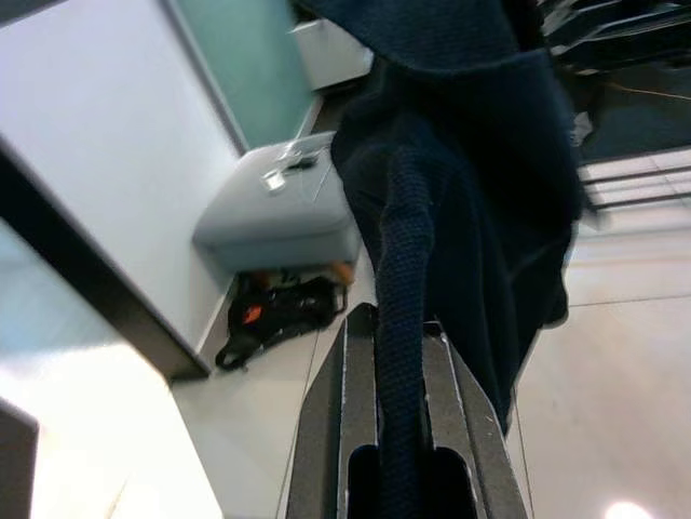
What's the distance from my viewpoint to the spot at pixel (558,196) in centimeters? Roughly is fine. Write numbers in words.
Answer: thirteen centimetres
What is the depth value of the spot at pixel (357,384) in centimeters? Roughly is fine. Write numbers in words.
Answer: seven centimetres
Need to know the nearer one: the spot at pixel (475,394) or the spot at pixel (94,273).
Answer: the spot at pixel (475,394)
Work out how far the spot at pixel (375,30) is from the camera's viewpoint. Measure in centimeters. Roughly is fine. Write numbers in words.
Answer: ten centimetres
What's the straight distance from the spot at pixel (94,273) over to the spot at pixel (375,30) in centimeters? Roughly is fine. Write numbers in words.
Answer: one hundred seven centimetres
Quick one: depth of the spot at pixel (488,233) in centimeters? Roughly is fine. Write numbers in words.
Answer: eleven centimetres
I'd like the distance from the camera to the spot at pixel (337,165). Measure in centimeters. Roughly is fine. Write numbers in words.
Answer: fifteen centimetres
